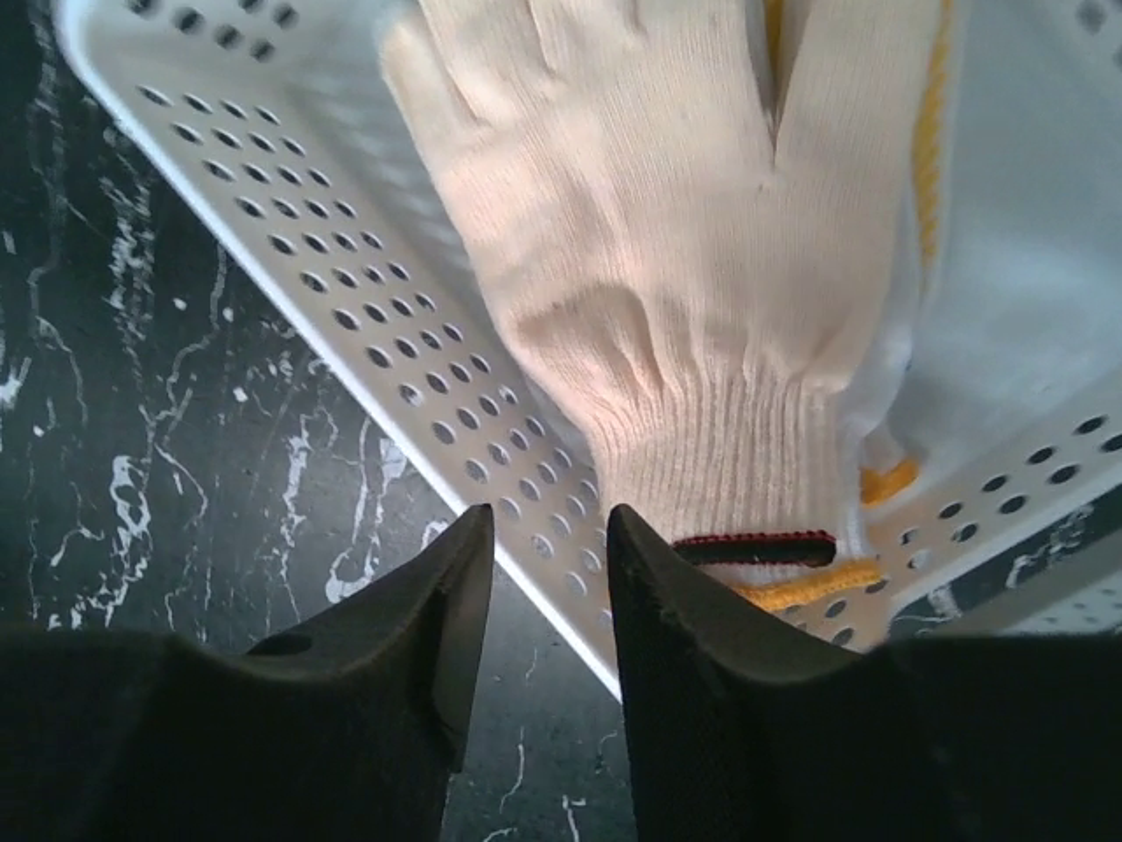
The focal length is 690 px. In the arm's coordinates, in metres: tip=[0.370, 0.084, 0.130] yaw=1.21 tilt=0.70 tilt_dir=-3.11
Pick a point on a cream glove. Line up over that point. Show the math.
Cream glove: at (679, 246)
Spot straight below the gripper: (615, 451)
Offset right in the image ≈ 0.015 m
Offset up in the image ≈ 0.059 m
Image right, in the arm's axes = (cos(yaw), sin(yaw)) = (cos(1.21), sin(1.21)) = (0.353, 0.936)
Image up, in the arm's axes = (-sin(yaw), cos(yaw)) = (-0.936, 0.353)
Move = offset right × image right + offset up × image up = 0.015 × (0.353, 0.936) + 0.059 × (-0.936, 0.353) = (-0.050, 0.035) m
New position = tip + move = (0.370, 0.084) + (-0.050, 0.035) = (0.320, 0.119) m
Length of the move = √((-0.050)² + 0.035²) = 0.061 m
Lined up before moving (within 0.02 m)? 0.061 ≥ 0.02, so no
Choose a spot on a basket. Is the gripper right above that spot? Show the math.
Basket: at (255, 100)
Spot straight below the gripper: (615, 451)
Offset right in the image ≈ -0.142 m
Offset up in the image ≈ 0.112 m
Image right, in the arm's axes = (cos(yaw), sin(yaw)) = (cos(1.21), sin(1.21)) = (0.353, 0.936)
Image up, in the arm's axes = (-sin(yaw), cos(yaw)) = (-0.936, 0.353)
Move = offset right × image right + offset up × image up = -0.142 × (0.353, 0.936) + 0.112 × (-0.936, 0.353) = (-0.155, -0.093) m
New position = tip + move = (0.370, 0.084) + (-0.155, -0.093) = (0.215, -0.009) m
Length of the move = √((-0.155)² + (-0.093)²) = 0.181 m
Lined up (within 0.02 m)? 0.181 ≥ 0.02, so no
